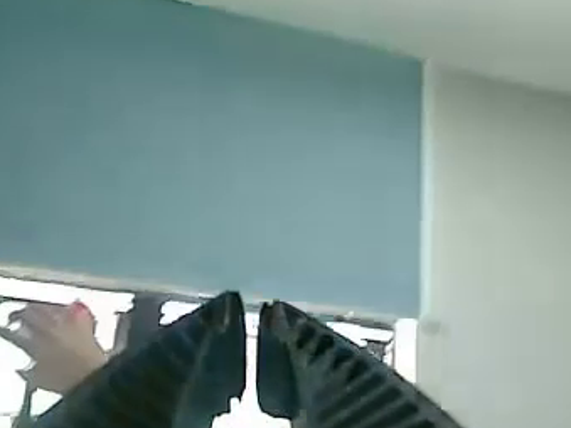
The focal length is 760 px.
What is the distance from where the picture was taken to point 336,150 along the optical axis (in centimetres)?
256.5

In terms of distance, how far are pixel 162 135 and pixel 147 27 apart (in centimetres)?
35.8

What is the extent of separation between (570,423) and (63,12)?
220.1 centimetres

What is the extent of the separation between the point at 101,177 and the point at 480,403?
1.48m

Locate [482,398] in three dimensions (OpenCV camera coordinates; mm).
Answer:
(680, 636, 2629)

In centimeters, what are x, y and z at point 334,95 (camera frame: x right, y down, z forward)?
(16.9, -41.0, 260.5)

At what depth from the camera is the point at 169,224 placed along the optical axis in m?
2.35

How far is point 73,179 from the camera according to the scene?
2.28m

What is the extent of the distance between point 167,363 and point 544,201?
9.512 feet

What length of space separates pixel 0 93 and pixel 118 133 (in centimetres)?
35.6

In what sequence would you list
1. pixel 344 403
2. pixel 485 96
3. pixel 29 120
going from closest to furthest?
pixel 344 403, pixel 29 120, pixel 485 96

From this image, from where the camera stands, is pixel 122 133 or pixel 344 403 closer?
pixel 344 403

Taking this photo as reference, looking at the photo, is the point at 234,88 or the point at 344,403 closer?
the point at 344,403

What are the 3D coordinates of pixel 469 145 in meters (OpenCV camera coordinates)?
(0.678, -0.252, 2.784)

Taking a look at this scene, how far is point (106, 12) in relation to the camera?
2401 mm

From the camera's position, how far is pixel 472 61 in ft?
9.00

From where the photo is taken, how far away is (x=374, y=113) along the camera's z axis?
103.84 inches

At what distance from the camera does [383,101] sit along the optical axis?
2.66 meters

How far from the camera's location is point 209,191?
2.40 meters

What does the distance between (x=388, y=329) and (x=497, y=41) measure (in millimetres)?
1060

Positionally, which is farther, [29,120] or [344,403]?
[29,120]

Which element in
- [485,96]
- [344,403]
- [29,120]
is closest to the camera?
[344,403]

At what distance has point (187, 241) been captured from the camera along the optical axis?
236.2 centimetres
